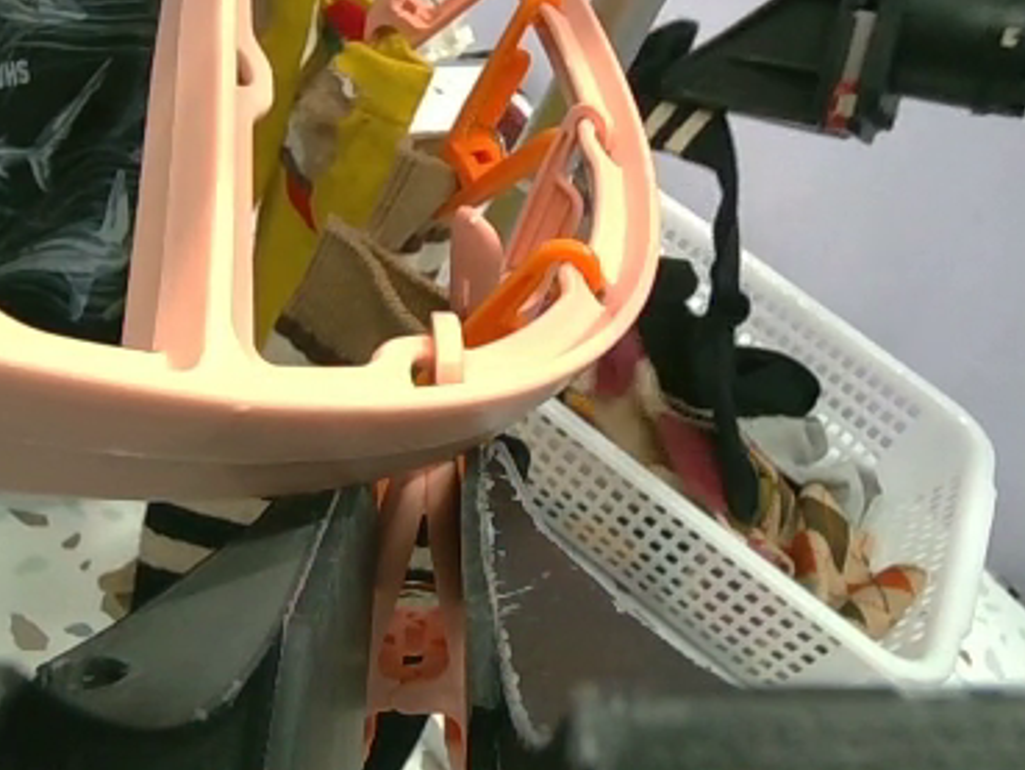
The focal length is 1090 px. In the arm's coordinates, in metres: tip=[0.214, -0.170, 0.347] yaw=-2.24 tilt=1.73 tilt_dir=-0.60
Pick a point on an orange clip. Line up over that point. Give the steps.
Orange clip: at (506, 293)
Where the gripper would land: (418, 462)
Error right in the picture ≈ 0.011 m
Error up in the picture ≈ 0.034 m
Picture right, in the arm's axes = (cos(yaw), sin(yaw)) = (cos(-2.24), sin(-2.24)) = (-0.620, -0.784)
Picture up, in the arm's axes = (-sin(yaw), cos(yaw)) = (0.784, -0.620)
Move = error right × picture right + error up × picture up = 0.011 × (-0.620, -0.784) + 0.034 × (0.784, -0.620) = (0.020, -0.030) m
Target = tip + move = (0.214, -0.170) + (0.020, -0.030) = (0.234, -0.200) m
Distance to move = √(0.020² + (-0.030)²) = 0.036 m
Already lined up (within 0.02 m)? 0.036 ≥ 0.02, so no
